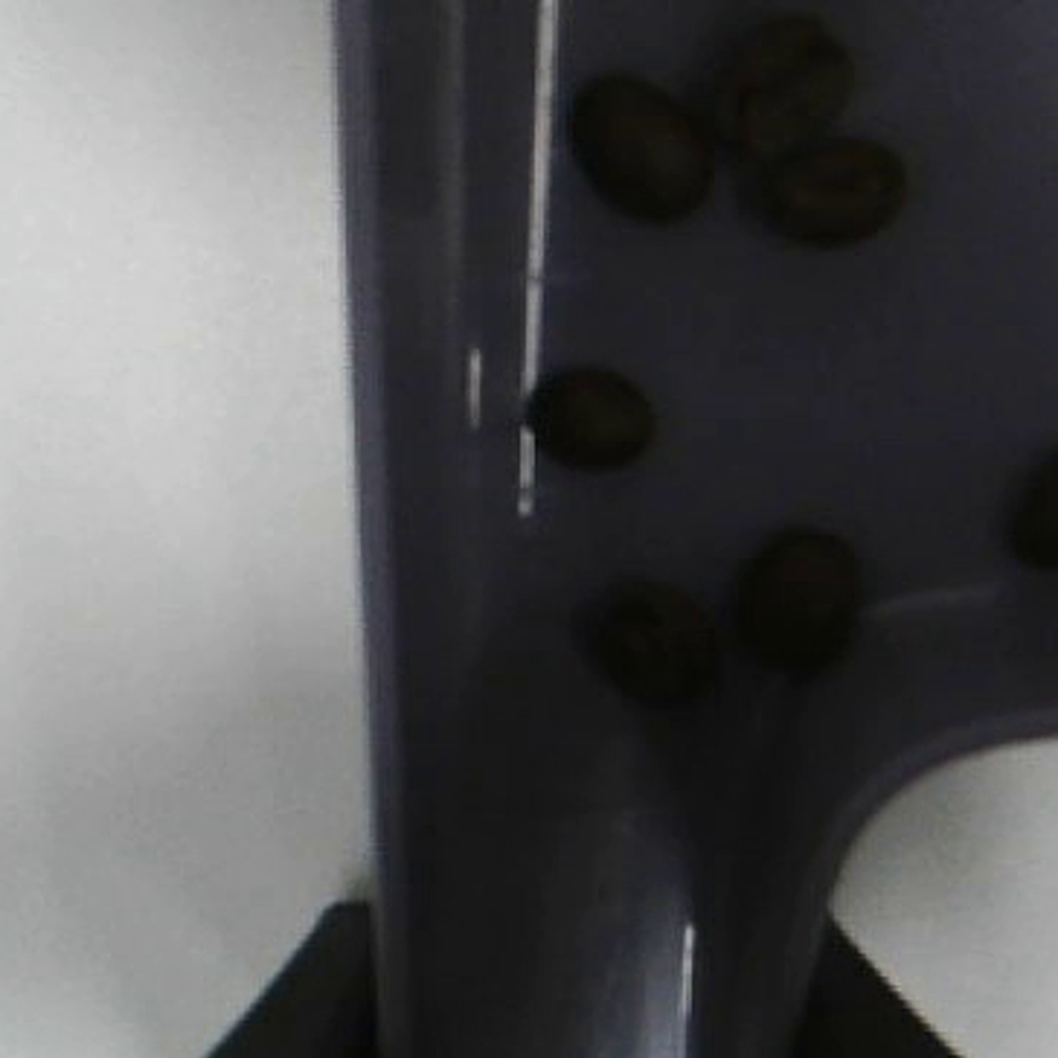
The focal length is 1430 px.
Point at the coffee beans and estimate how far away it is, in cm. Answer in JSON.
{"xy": [806, 597], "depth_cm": 11.3}
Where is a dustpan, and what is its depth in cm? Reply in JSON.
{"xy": [576, 876], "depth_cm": 12.1}
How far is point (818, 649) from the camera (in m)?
0.115
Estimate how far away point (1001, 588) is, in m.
0.117
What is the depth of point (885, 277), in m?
0.107
